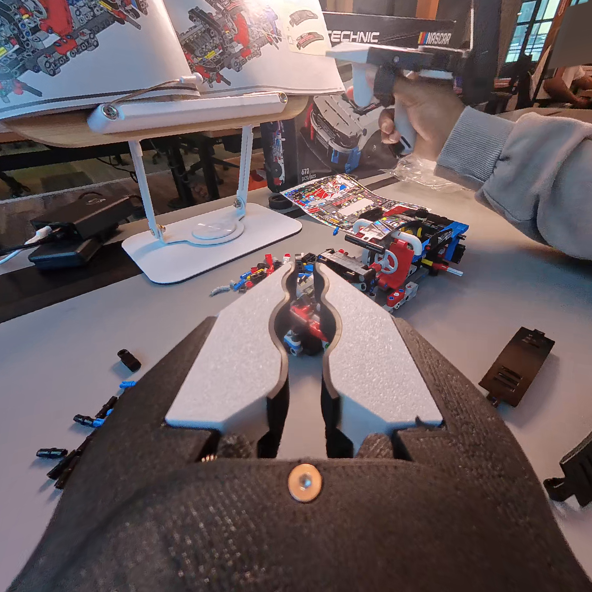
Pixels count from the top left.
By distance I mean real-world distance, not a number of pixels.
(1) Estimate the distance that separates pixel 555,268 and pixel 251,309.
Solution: about 37.9cm
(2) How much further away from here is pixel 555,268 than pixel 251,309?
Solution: about 20.8cm
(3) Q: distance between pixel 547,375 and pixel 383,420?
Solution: about 22.0cm
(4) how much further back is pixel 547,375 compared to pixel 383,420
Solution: about 13.9cm
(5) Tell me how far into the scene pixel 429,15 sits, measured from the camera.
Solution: about 309.8cm
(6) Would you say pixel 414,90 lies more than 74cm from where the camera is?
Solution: nope
